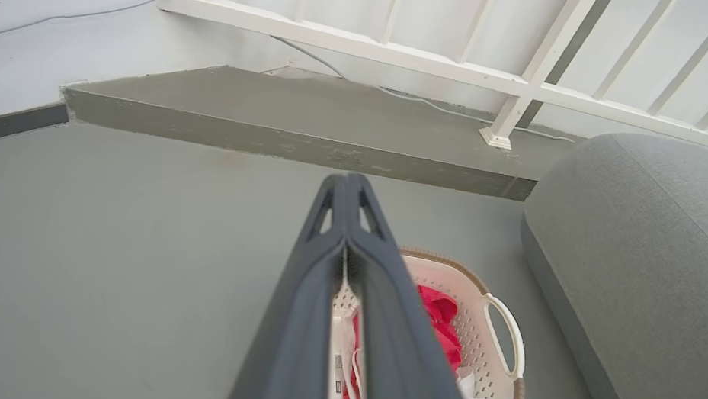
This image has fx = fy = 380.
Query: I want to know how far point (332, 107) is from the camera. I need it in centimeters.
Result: I'd say 92.9 cm.
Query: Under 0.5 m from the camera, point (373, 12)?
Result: no
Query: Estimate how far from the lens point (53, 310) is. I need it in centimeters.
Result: The depth is 48.2 cm.
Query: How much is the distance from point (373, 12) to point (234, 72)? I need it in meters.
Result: 0.423 m
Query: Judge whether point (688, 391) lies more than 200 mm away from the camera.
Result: yes
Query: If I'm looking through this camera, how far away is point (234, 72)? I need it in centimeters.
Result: About 91.5 cm.
